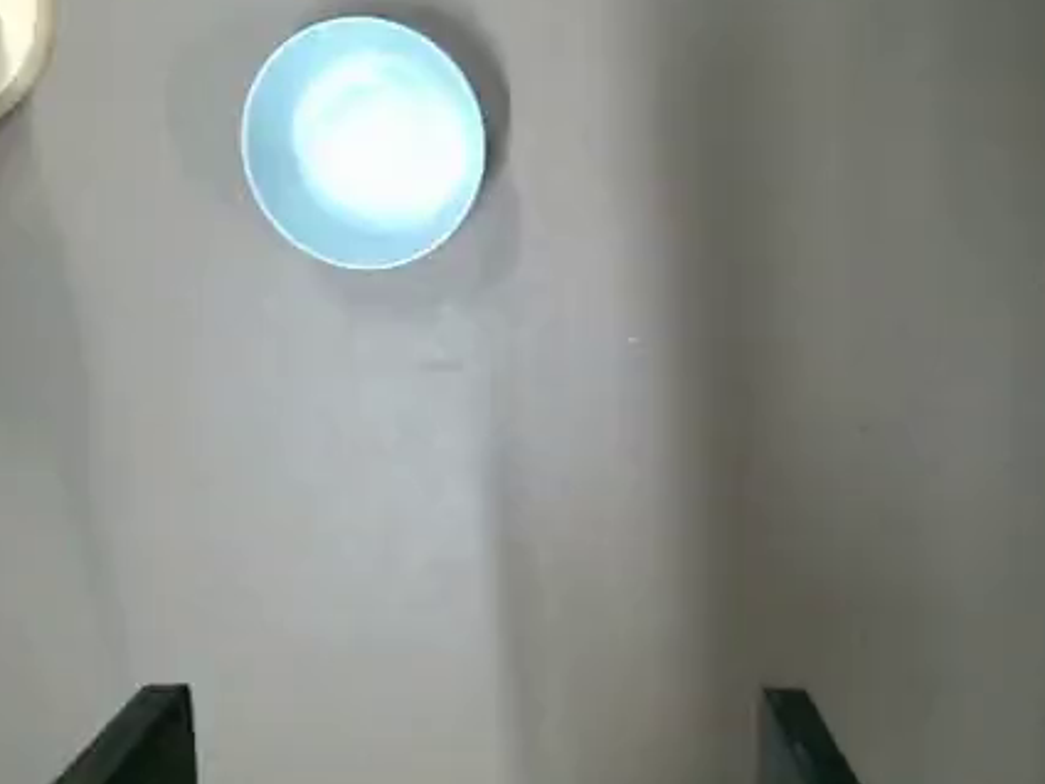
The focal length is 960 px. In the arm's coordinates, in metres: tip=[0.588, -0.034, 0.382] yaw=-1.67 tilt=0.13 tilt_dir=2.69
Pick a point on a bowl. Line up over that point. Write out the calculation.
Bowl: at (363, 129)
Spot straight below the gripper: (563, 308)
Gap right in the picture ~ -0.105 m
Gap up in the picture ~ 0.096 m
Picture right, in the arm's axes = (cos(yaw), sin(yaw)) = (cos(-1.67), sin(-1.67)) = (-0.099, -0.995)
Picture up, in the arm's axes = (-sin(yaw), cos(yaw)) = (0.995, -0.099)
Move = gap right * picture right + gap up * picture up = -0.105 * (-0.099, -0.995) + 0.096 * (0.995, -0.099) = (0.106, 0.095) m
Goal = tip + move = (0.588, -0.034) + (0.106, 0.095) = (0.694, 0.061) m
Length of the move = sqrt(0.106**2 + 0.095**2) = 0.142 m
Lined up to begin with (within 0.02 m)? 0.142 >= 0.02, so no
